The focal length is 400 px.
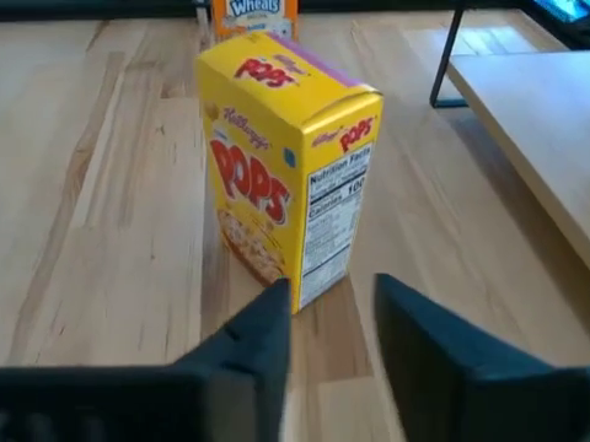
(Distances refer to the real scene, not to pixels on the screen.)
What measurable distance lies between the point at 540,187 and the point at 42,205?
0.324 m

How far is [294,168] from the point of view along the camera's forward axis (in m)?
0.148

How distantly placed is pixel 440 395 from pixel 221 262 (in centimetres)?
19.3

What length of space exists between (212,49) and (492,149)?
0.832 feet

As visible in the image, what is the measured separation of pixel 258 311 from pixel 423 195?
0.765ft

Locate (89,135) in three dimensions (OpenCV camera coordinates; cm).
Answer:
(-16.9, -7.0, 32.8)

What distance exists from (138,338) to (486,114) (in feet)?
0.891

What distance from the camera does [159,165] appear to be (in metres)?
0.305

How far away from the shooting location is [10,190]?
28.4cm

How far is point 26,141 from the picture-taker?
12.66 inches

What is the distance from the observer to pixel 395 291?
0.090 meters

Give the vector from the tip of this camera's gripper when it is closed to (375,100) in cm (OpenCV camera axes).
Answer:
(1.9, -6.4, 4.1)

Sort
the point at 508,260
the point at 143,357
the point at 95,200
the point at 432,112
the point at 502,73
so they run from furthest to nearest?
the point at 432,112, the point at 502,73, the point at 95,200, the point at 508,260, the point at 143,357

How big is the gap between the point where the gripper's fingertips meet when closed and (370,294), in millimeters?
130

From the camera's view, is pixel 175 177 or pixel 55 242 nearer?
pixel 55 242

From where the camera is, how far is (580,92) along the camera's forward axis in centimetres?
30.4

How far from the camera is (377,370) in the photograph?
20.3 cm

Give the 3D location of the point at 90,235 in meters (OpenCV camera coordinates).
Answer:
(-0.132, 0.009, 0.258)

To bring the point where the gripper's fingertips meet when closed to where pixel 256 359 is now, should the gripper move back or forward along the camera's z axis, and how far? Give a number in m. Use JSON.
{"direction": "back", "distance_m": 0.047}

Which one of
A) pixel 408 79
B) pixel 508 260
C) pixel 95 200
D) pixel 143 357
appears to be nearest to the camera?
pixel 143 357

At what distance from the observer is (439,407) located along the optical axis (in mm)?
66

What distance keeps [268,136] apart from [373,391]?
0.436 feet

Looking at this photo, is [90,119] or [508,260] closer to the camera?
[508,260]

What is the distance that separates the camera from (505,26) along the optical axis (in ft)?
1.608

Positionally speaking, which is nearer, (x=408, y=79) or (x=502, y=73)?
(x=502, y=73)

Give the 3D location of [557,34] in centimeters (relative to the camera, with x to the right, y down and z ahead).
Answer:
(31.1, -22.1, 46.7)

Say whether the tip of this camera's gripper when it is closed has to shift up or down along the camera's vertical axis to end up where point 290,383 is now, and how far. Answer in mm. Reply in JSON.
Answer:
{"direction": "down", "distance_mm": 62}
